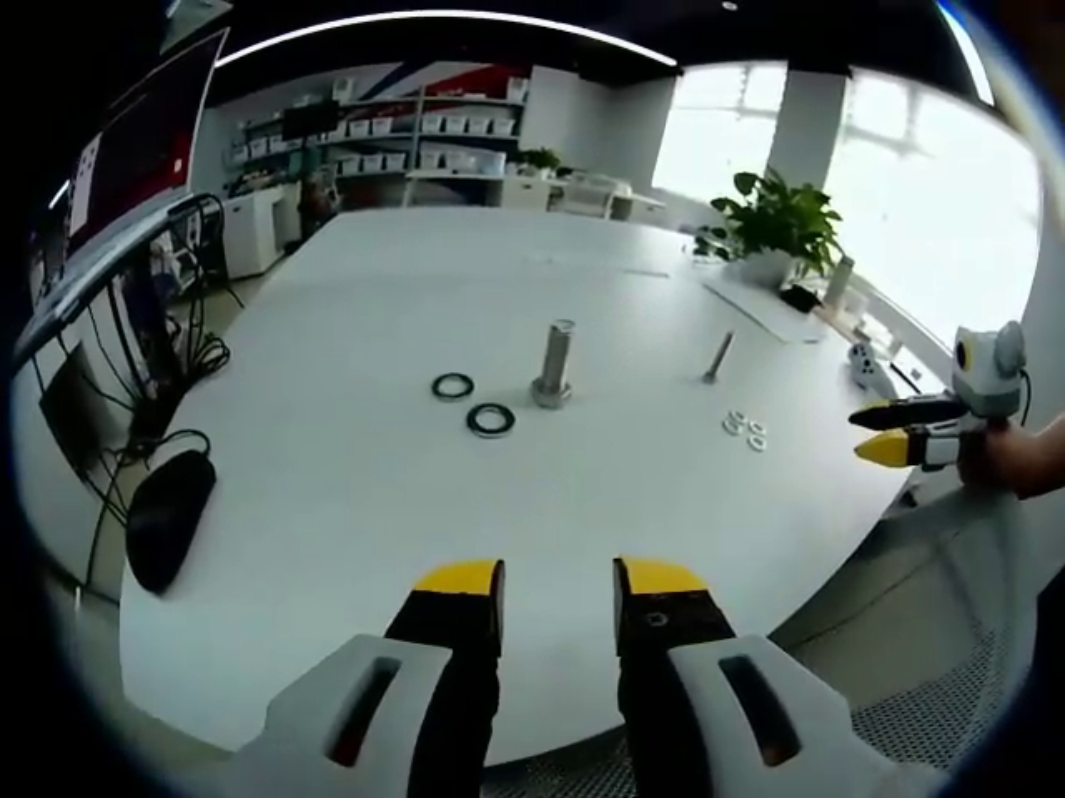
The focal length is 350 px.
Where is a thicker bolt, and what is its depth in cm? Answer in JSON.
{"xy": [553, 366], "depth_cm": 26.7}
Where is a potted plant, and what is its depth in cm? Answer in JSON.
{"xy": [774, 225], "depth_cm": 74.1}
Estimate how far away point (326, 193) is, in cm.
265.4
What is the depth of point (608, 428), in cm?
27.8
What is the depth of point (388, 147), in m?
3.48
